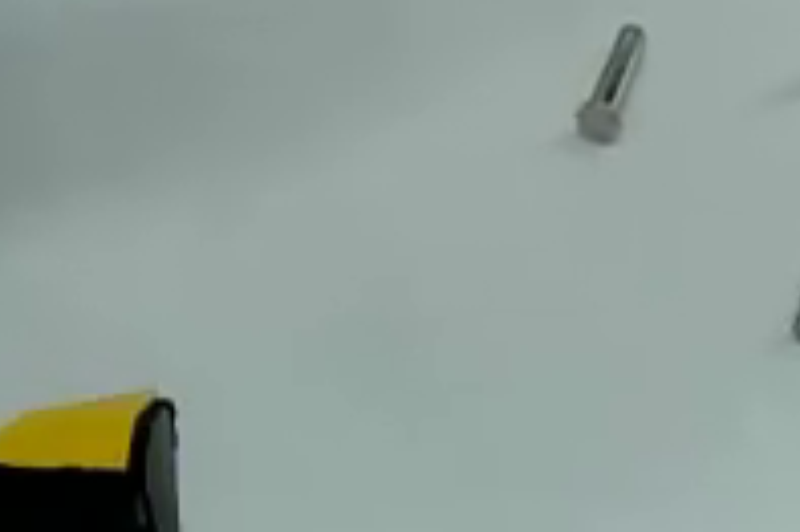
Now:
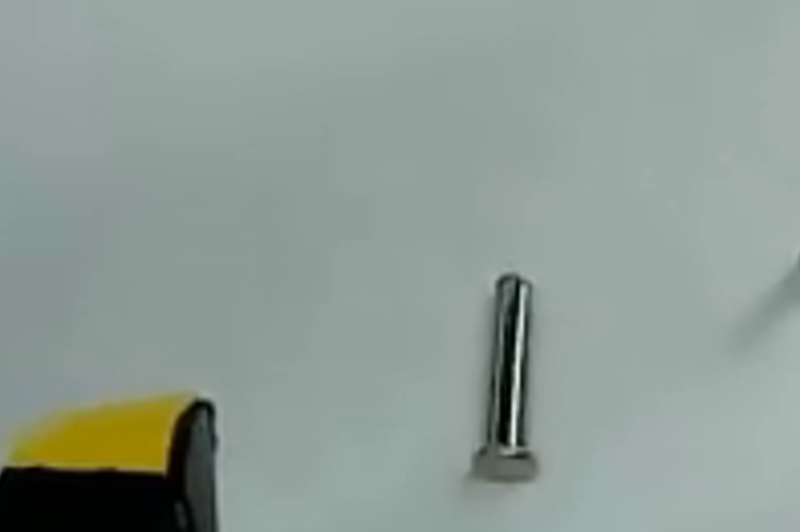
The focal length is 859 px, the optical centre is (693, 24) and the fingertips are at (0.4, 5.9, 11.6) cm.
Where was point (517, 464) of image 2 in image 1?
[609, 123]
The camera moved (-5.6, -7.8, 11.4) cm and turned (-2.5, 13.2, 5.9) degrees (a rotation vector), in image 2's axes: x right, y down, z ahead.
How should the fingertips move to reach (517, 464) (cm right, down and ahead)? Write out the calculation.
Match in image 1: (609, 123)
Lens distortion: too large to triangulate
Depth by eye: about 19.0 cm
Right of the camera: about -4.4 cm
Down from the camera: about 10.9 cm
Offset = (right, down, depth) - fingertips = (-4.4, 10.9, 19.0) - (0.4, 5.9, 11.6) = (-4.8, 5.0, 7.4) cm
Between the fingers? no
